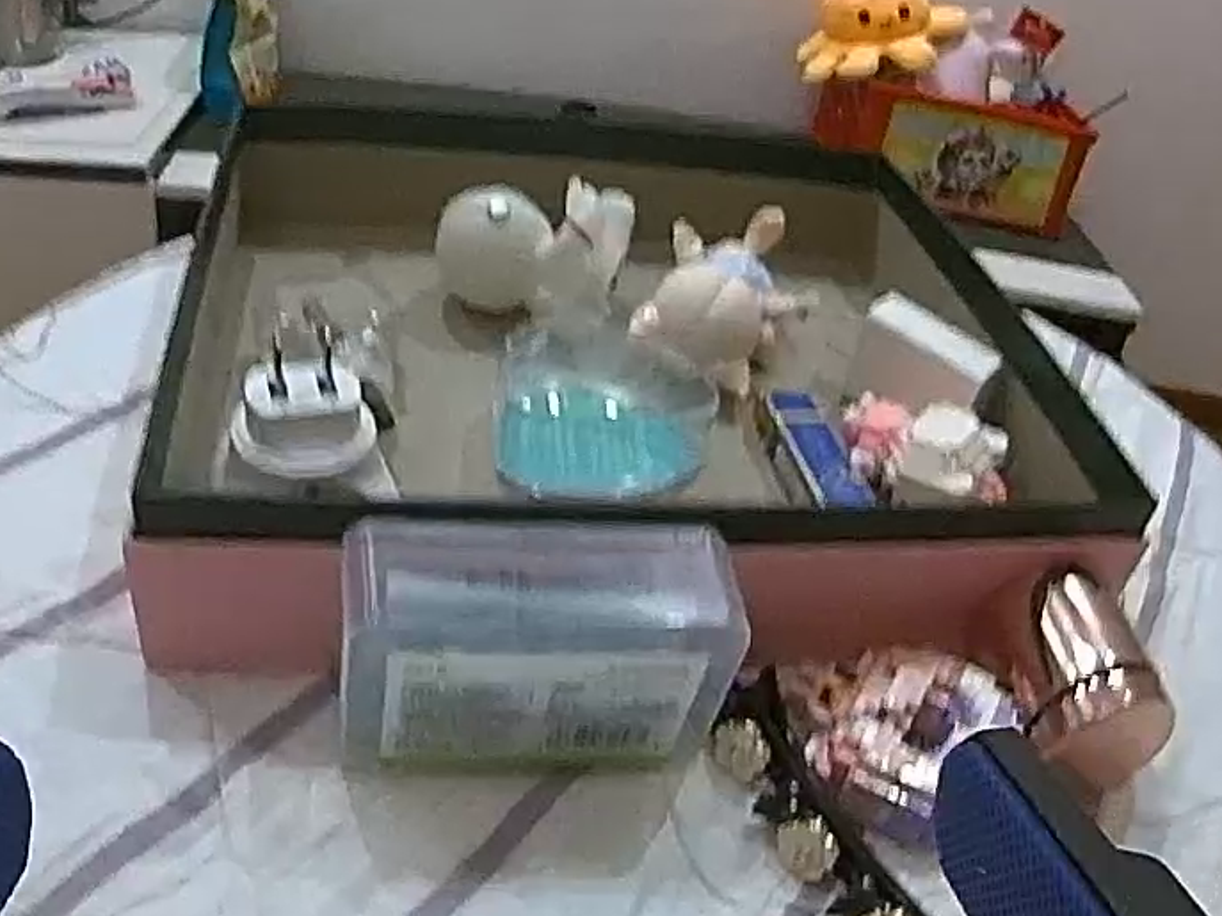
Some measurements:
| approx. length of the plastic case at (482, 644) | 8.7 centimeters |
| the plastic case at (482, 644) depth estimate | 22.5 centimeters |
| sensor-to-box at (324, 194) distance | 43.8 centimeters |
